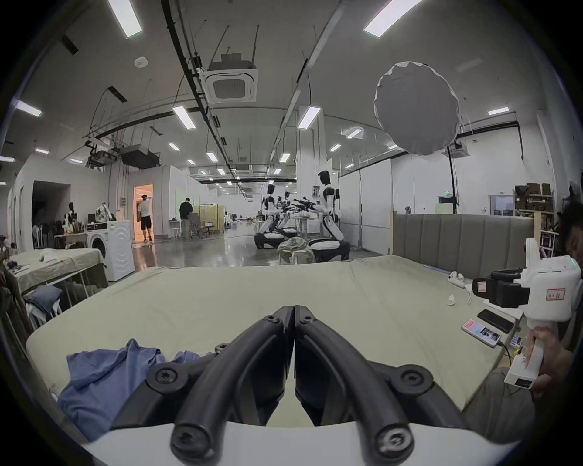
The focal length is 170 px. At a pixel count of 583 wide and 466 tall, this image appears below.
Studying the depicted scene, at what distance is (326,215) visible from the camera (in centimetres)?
274.7

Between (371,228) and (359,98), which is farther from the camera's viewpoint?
(359,98)

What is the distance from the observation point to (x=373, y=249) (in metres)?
3.193

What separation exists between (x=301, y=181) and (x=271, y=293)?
6052 mm

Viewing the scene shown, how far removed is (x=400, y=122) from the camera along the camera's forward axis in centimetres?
110.0

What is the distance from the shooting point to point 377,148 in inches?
330.63

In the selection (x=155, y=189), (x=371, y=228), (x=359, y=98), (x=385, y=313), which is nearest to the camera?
(x=385, y=313)

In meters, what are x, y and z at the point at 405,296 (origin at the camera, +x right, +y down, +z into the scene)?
(0.474, 0.263, 0.585)

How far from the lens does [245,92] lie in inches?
100.30

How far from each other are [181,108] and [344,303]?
469.7 cm

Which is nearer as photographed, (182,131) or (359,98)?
(359,98)

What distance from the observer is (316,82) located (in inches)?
163.03

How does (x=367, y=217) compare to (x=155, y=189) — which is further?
(x=155, y=189)

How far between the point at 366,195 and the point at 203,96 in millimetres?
4554

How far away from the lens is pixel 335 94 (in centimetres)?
471.9

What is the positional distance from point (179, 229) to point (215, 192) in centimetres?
246.2

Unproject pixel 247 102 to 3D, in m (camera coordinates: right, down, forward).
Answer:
(-1.668, -4.976, 5.174)

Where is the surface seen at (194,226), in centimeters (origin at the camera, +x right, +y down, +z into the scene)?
(-376.2, -29.4, 600.8)

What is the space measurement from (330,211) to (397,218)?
148.7 cm

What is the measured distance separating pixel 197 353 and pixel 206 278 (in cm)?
59.9

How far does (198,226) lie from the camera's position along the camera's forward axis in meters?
6.053

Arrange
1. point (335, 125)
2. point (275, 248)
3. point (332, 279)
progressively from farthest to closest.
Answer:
point (335, 125) → point (275, 248) → point (332, 279)

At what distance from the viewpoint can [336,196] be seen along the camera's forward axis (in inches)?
109.19
